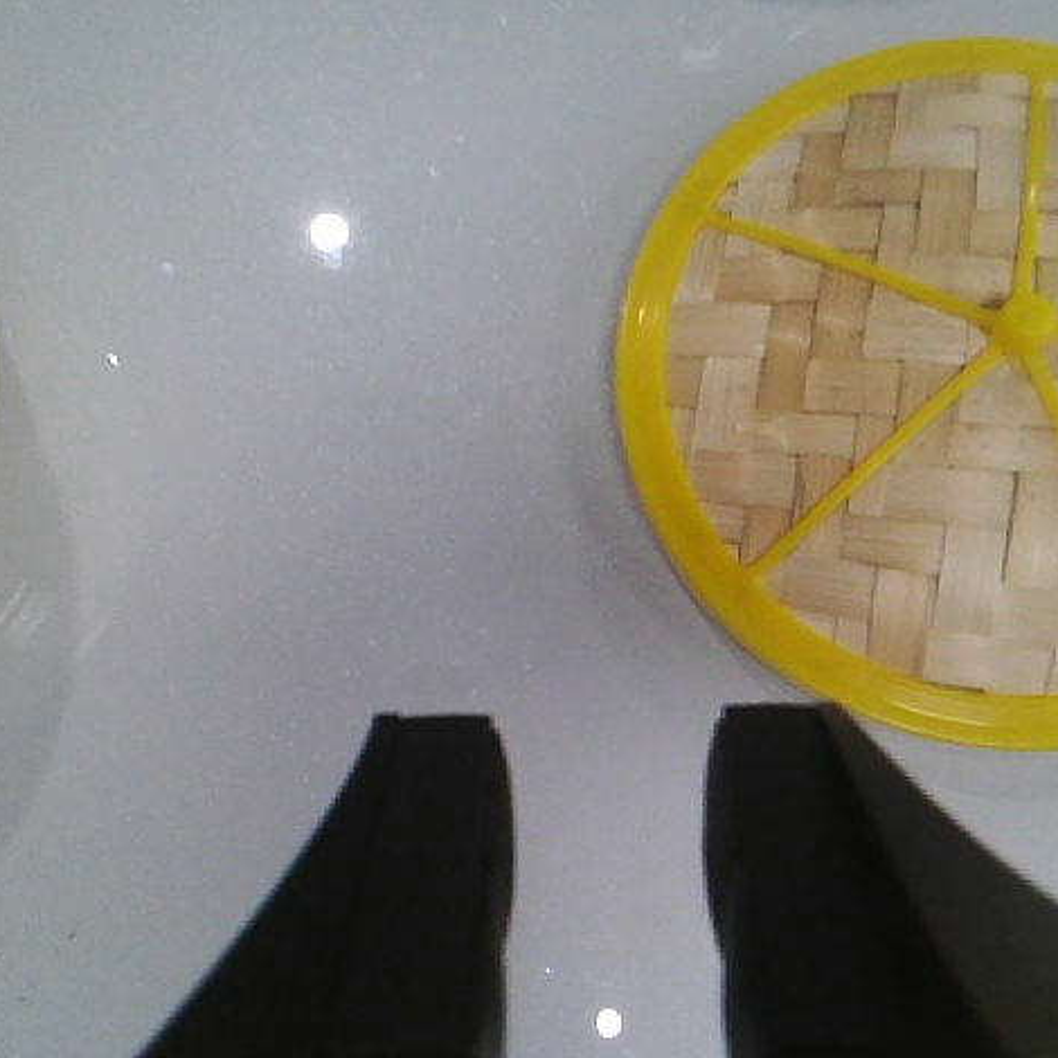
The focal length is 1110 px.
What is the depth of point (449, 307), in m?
0.362
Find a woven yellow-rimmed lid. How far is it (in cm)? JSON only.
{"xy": [971, 327], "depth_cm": 31.0}
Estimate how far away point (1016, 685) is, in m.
0.302
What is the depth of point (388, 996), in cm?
7.2
